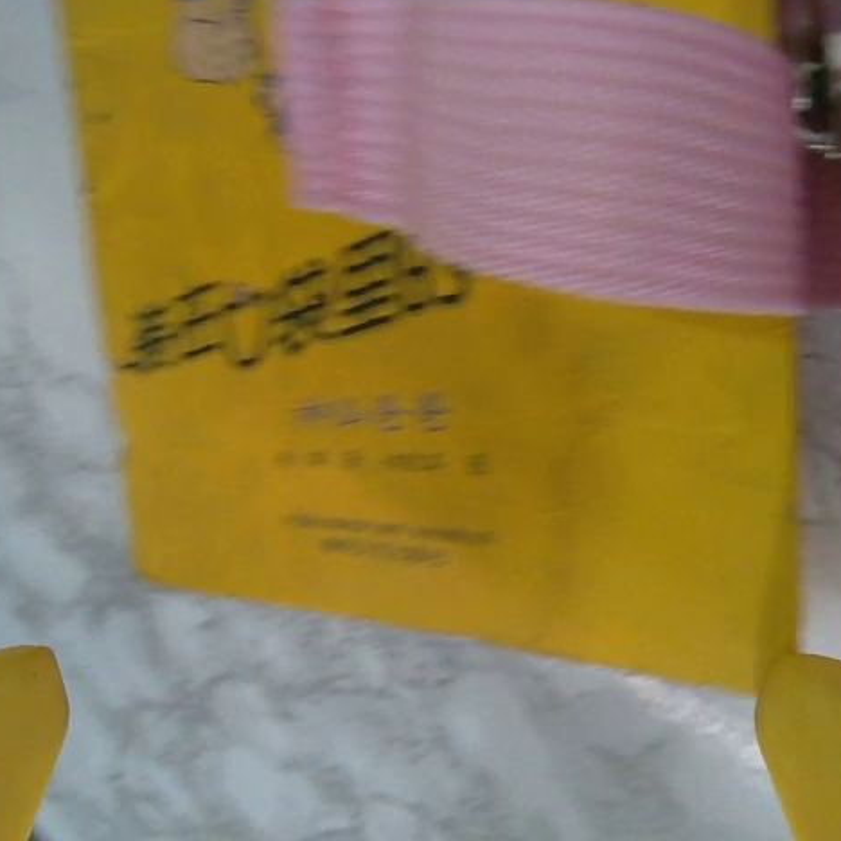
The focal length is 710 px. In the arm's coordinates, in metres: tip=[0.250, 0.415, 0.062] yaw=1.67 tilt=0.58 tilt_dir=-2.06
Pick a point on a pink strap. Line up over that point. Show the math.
Pink strap: pixel (552, 150)
Spot straight below the gripper: (505, 604)
Offset right in the picture ≈ 0.016 m
Offset up in the picture ≈ 0.068 m
Picture right, in the arm's axes = (cos(yaw), sin(yaw)) = (cos(1.67), sin(1.67)) = (-0.099, 0.995)
Picture up, in the arm's axes = (-sin(yaw), cos(yaw)) = (-0.995, -0.099)
Move = offset right × picture right + offset up × picture up = 0.016 × (-0.099, 0.995) + 0.068 × (-0.995, -0.099) = (-0.069, 0.009) m
Goal = tip + move = (0.250, 0.415) + (-0.069, 0.009) = (0.181, 0.424) m
Distance to move = √((-0.069)² + 0.009²) = 0.070 m
Lined up already (within 0.02 m)? 0.070 ≥ 0.02, so no
